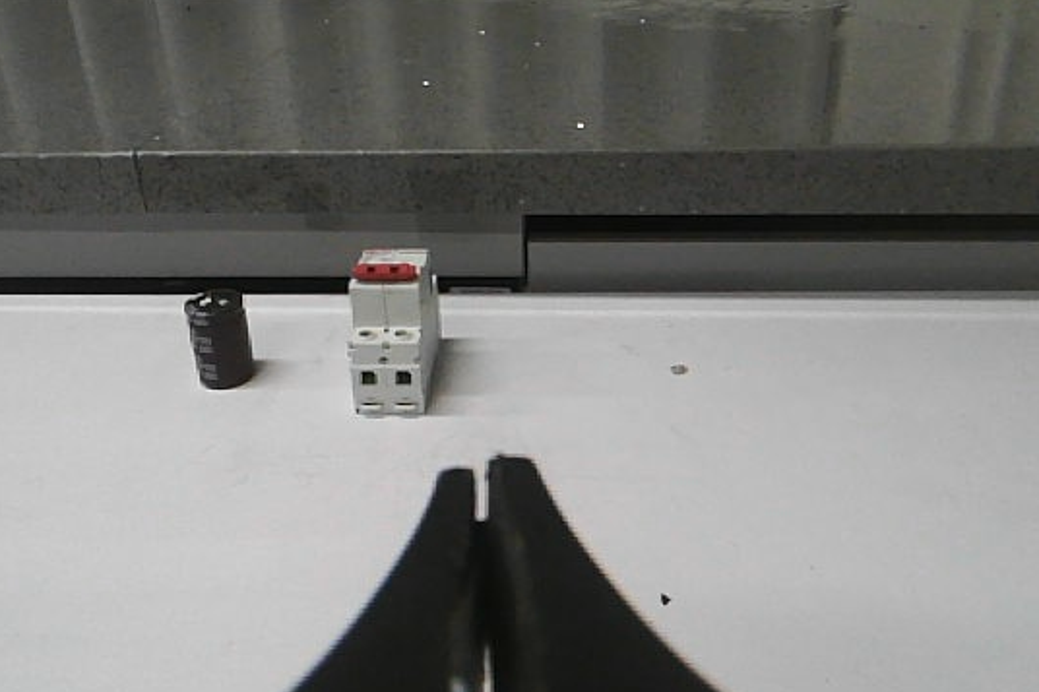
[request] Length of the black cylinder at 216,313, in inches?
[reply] 2.0 inches.
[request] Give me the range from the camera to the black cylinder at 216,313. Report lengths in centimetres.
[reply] 49.2 centimetres.
